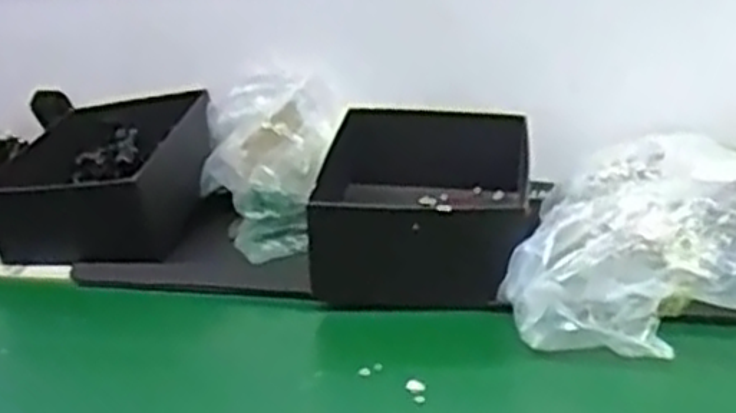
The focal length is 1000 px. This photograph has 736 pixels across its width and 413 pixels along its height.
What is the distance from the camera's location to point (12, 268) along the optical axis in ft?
3.26

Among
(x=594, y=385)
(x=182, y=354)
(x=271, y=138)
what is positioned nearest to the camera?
(x=594, y=385)

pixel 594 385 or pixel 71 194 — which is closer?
pixel 594 385

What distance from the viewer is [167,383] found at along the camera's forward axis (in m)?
0.92

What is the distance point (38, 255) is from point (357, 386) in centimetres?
40.7

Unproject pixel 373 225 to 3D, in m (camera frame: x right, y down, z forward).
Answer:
(0.005, 0.016, 0.815)

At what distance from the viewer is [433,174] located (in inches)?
42.57

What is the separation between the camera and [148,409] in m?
0.90

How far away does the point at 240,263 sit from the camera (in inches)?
39.04

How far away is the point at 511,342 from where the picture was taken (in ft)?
2.56

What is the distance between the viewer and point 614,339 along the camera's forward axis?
75.9 cm

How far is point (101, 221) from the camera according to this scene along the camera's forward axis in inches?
39.49

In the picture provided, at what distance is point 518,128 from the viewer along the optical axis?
3.551 ft

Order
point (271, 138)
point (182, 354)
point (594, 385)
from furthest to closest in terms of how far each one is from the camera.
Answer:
point (271, 138) → point (182, 354) → point (594, 385)

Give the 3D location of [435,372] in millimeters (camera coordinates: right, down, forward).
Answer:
(51, 126, 750)

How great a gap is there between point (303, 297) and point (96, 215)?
24.0 centimetres

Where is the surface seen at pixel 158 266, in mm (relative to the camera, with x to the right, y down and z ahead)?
(-213, 60, 1003)

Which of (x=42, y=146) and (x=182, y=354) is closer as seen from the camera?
(x=182, y=354)

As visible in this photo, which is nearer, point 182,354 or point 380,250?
point 380,250

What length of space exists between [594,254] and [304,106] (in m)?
0.44

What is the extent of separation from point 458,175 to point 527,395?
0.37m

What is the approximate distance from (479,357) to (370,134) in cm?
35.4
